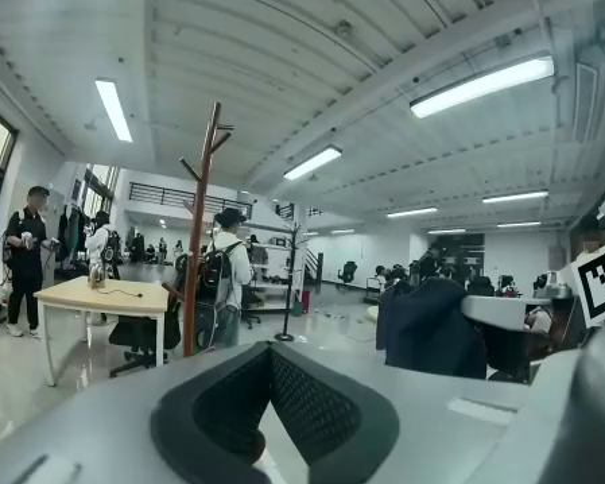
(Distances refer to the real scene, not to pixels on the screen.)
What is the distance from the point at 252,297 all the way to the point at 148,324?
7.252ft

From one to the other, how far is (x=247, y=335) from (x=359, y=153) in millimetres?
3099

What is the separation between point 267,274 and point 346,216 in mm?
2671

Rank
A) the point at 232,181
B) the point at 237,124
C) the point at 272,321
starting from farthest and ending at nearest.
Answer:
the point at 232,181 → the point at 272,321 → the point at 237,124

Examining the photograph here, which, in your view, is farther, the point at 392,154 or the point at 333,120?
the point at 392,154

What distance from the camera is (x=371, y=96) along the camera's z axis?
1616 mm

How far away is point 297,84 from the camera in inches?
66.88

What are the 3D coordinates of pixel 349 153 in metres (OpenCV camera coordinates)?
(0.738, -1.340, 2.957)

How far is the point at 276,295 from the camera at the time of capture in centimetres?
418.0

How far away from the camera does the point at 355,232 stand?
20.253 ft

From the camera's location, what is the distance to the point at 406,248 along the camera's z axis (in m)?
5.766

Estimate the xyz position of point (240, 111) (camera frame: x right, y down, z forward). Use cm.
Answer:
(-67.9, -155.7, 207.2)

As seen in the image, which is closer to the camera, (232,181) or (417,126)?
(417,126)

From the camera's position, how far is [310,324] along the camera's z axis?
349.3cm

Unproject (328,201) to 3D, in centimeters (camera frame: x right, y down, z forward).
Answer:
(65.3, -101.4, 508.2)

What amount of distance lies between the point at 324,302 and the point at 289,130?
430.5cm

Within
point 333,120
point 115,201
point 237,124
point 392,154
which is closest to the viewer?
point 333,120

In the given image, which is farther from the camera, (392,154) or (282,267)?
(282,267)

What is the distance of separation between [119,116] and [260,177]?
8.074 ft

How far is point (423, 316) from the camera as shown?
0.702 feet

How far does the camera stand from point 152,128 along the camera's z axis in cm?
206.7

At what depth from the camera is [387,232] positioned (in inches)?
234.06

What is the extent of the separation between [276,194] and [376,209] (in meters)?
2.900
